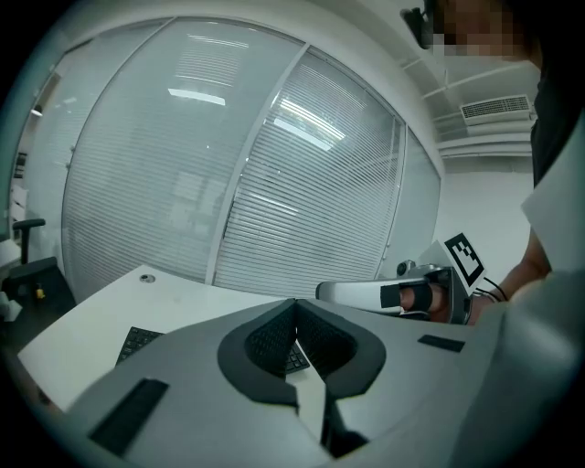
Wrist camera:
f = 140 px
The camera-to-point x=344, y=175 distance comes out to 69.0 centimetres.
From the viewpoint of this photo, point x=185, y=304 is 35.6 centimetres away.
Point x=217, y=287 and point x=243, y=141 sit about 63.2 centimetres from each other.
